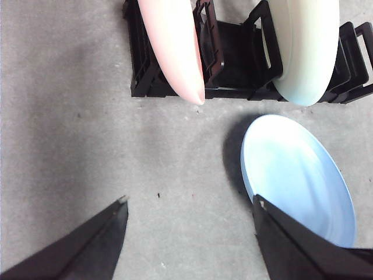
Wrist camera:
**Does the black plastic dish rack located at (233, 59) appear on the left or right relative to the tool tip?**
Right.

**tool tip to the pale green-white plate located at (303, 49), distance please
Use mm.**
213 mm.

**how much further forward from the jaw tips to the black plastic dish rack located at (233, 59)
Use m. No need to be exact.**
Close to 0.30 m.

